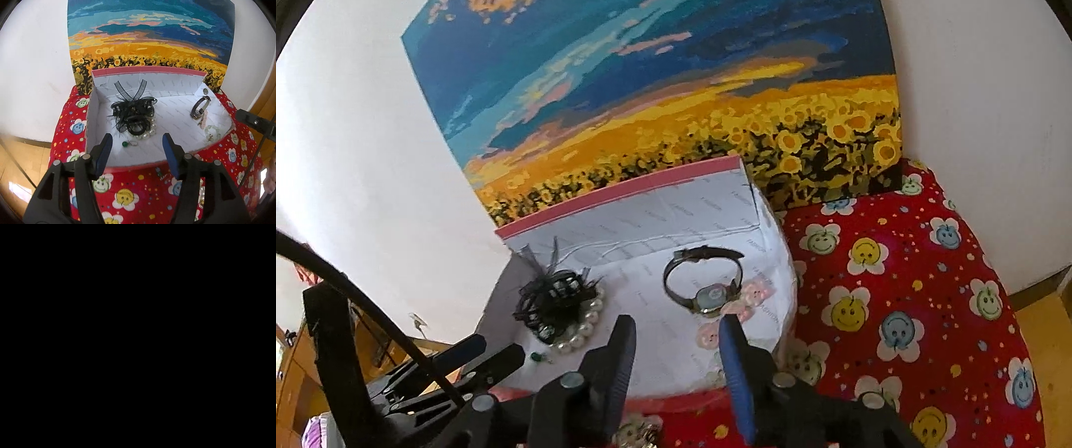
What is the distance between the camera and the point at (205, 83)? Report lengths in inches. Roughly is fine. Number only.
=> 12
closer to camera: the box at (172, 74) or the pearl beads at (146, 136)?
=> pearl beads
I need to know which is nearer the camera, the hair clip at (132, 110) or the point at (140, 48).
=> hair clip at (132, 110)
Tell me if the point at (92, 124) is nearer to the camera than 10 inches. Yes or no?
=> Yes.
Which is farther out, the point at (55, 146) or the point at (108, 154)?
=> point at (55, 146)
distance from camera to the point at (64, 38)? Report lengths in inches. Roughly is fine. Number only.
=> 7
